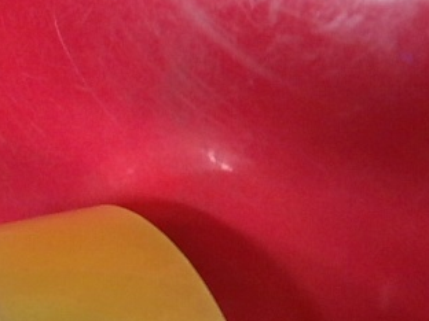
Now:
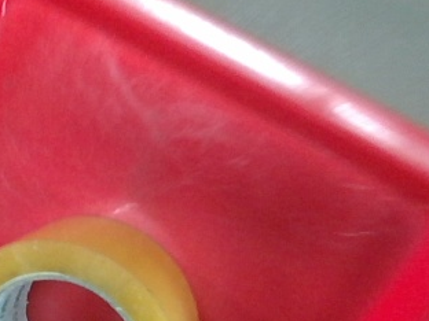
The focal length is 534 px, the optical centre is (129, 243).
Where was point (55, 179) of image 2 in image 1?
[60, 118]
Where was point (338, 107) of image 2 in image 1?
out of view
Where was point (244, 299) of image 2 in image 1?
[383, 267]
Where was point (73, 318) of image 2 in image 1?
hidden
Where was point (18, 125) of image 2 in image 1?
out of view
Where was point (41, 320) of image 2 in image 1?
out of view
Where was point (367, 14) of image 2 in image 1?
out of view
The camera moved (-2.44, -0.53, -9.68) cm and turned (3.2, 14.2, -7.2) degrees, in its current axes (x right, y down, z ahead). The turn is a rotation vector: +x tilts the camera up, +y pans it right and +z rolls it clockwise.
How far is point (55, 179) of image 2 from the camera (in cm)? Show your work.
In image 1: (60, 118)
Lens distortion: small
Without the rotation = (60, 118) rotated by (-3.2, -14.2, 7.2) degrees = (-64, 126)
Parallax in x = -64 - 55 = -119 px
Pixels from centre = -64 - 129 = -193 px
Depth = (focal length · move right - pixels from centre · move ahead) / parallax = (534 · (-2.44) - (-193) · (-9.68)) / (-119) = (-1302.96 - 1868.24) / (-119) = -3171.2 / (-119) = 26.6 cm
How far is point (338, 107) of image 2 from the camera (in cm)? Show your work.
In image 1: out of view, so can't triangulate
Depth ≈ 19.9 cm
